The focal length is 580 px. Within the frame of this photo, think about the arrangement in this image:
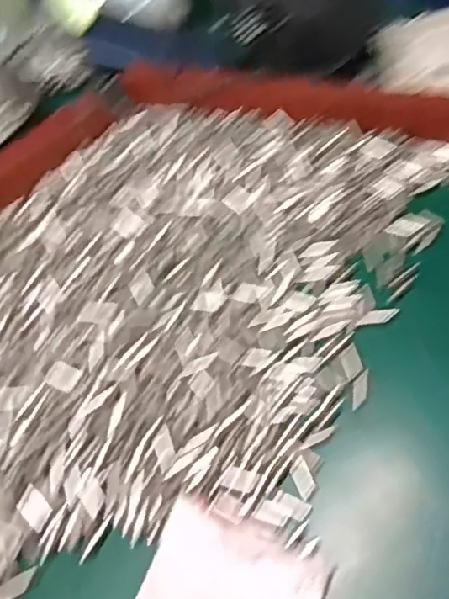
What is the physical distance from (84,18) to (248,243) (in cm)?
29.6

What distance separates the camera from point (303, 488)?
0.317 meters

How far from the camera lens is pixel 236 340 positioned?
15.06 inches

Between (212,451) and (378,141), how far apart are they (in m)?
0.286

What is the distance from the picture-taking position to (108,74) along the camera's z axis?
57.1 centimetres

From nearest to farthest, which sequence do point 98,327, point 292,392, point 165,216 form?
point 292,392 → point 98,327 → point 165,216

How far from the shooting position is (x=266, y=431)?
0.336 metres

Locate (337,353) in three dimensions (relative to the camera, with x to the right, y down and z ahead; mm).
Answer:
(73, 35, 361)

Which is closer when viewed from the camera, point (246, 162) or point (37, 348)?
point (37, 348)

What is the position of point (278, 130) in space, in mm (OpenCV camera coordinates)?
(47, -142, 489)

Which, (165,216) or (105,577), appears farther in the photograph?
(165,216)

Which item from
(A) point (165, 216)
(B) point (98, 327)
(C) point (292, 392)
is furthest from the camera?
(A) point (165, 216)

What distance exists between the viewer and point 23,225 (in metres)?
0.469

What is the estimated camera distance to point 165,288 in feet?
1.315

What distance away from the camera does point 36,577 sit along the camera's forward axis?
0.314 meters

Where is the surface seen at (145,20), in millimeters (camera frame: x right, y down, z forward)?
(-75, -268, 576)

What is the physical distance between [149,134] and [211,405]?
0.265 m

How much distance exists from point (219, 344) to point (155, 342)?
0.041 m

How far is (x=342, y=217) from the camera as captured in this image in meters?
0.424

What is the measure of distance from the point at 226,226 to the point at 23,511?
228mm

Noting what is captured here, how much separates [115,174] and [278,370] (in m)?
0.230

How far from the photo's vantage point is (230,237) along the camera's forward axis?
0.421 m

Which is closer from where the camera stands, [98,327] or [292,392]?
[292,392]
